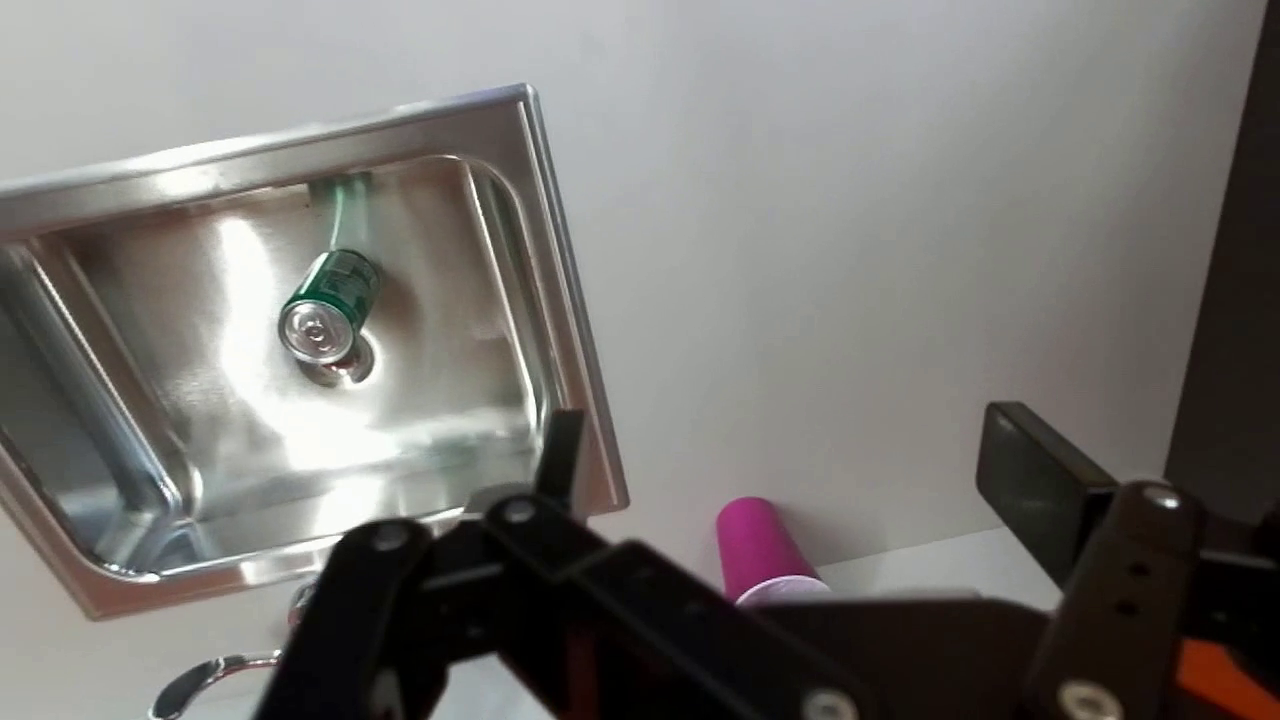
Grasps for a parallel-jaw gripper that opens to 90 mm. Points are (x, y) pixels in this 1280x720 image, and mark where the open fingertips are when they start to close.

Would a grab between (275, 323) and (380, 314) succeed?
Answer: Yes

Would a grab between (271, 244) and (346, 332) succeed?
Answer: No

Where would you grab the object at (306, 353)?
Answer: [[281, 284], [372, 335]]

